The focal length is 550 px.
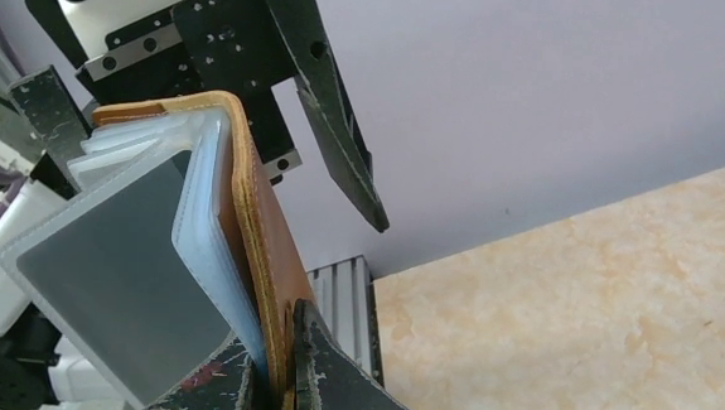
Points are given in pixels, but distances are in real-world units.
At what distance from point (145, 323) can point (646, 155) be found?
2.407 feet

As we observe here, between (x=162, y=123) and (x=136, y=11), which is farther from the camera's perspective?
(x=136, y=11)

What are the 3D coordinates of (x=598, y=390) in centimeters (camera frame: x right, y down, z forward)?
(21.5, 17.1, 51.7)

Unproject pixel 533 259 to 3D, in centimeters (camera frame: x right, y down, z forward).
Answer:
(20.5, 6.7, 68.3)

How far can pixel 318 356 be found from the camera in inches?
3.90

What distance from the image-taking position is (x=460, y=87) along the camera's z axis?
2.248ft

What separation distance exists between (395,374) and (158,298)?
1.661 ft

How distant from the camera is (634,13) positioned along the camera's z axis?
0.65 m

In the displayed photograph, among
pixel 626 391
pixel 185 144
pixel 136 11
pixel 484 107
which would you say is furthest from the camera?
pixel 484 107

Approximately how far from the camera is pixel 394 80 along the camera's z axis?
0.68m

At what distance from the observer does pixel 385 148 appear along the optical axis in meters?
0.72

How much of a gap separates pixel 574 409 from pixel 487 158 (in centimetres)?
33.6

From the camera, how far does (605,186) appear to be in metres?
0.76

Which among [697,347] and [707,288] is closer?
[697,347]

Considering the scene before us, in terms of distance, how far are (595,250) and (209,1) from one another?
55.8 cm

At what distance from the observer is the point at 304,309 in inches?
5.06

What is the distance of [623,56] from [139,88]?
1.951 ft

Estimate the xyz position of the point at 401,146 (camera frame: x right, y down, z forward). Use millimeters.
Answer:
(48, -74, 724)

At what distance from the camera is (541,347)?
57.8cm

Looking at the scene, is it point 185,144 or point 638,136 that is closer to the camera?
point 185,144

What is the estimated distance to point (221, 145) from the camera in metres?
0.12

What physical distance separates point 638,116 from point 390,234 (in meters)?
0.34

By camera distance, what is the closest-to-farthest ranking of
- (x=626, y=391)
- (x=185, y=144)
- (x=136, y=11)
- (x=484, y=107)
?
(x=185, y=144) < (x=136, y=11) < (x=626, y=391) < (x=484, y=107)
